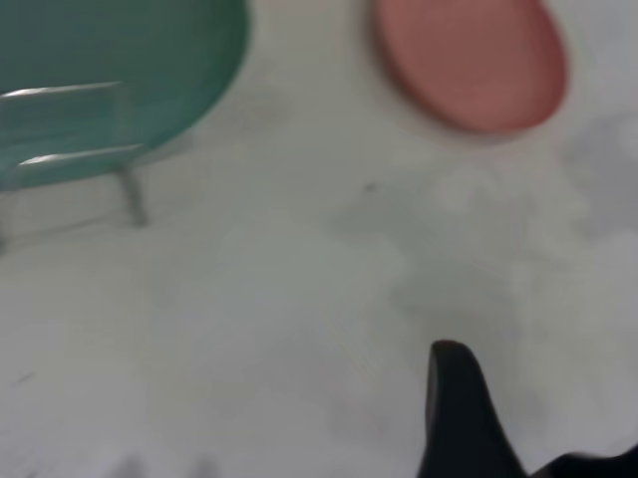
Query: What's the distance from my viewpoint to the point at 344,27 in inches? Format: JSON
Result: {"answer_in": 19.0}
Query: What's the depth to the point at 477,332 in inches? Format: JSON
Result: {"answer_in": 16.9}
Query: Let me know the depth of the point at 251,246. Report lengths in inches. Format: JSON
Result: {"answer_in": 15.4}
